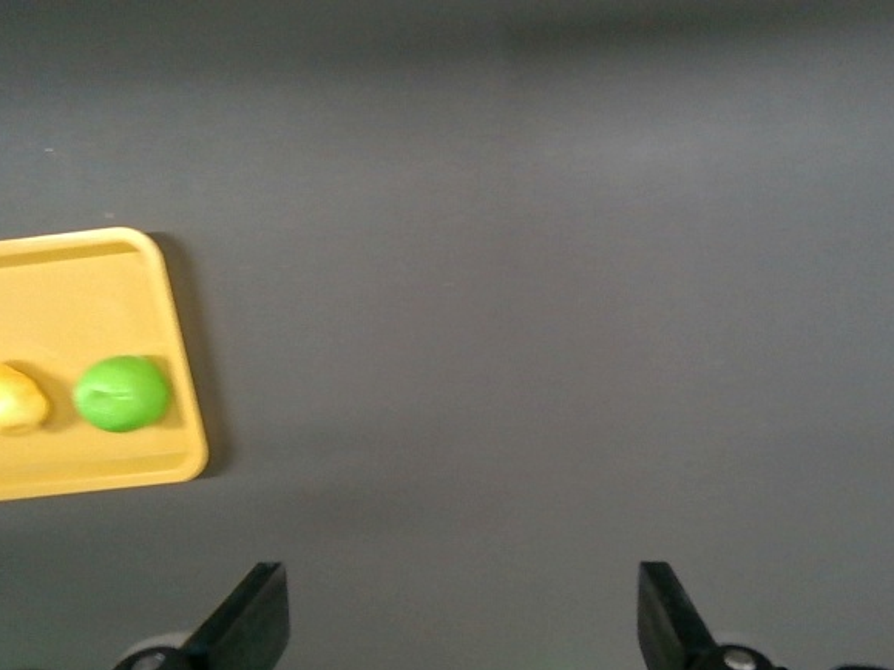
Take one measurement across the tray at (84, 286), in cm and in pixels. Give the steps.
True span: about 25.9 cm
Edges: (76, 233), (102, 488)
Apparent span = sqrt((102 - 76)^2 + (488 - 233)^2) = 256 px
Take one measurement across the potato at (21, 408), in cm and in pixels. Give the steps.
True span: about 6.1 cm
Edges: (21, 372), (21, 433)
Apparent span = 433 - 372 = 61 px
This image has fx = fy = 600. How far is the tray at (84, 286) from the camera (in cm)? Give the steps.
Depth = focal length * true span / apparent span = 600 * 25.9 / 256 = 60.7 cm
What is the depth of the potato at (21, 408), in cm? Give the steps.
Depth = focal length * true span / apparent span = 600 * 6.1 / 61 = 60.0 cm
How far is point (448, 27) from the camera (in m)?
0.550
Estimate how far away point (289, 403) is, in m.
0.632
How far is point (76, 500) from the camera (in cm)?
65.6
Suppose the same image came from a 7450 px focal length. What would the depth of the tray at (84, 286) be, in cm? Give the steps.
Depth = focal length * true span / apparent span = 7450 * 25.9 / 256 = 753.7 cm
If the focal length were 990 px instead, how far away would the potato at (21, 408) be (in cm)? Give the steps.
Depth = focal length * true span / apparent span = 990 * 6.1 / 61 = 99.0 cm
